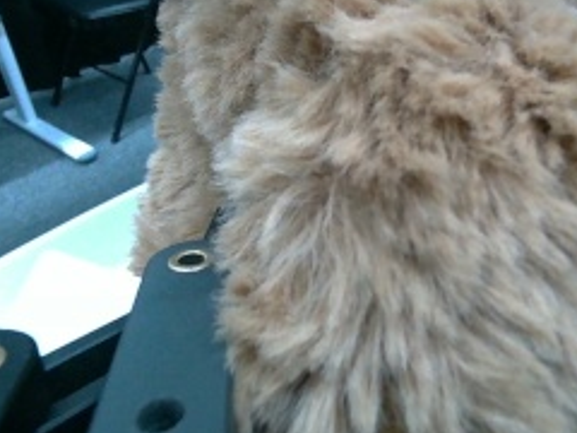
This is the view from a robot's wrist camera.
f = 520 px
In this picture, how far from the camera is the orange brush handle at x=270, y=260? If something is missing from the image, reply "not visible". not visible
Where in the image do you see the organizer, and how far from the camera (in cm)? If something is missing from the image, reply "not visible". not visible
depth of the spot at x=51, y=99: The picture puts the spot at x=51, y=99 at a depth of 216.5 centimeters.
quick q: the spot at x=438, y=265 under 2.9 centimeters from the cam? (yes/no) no
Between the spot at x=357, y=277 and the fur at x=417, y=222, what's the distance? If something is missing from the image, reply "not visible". The actual distance between the spot at x=357, y=277 and the fur at x=417, y=222 is close to 1.0 centimeters.
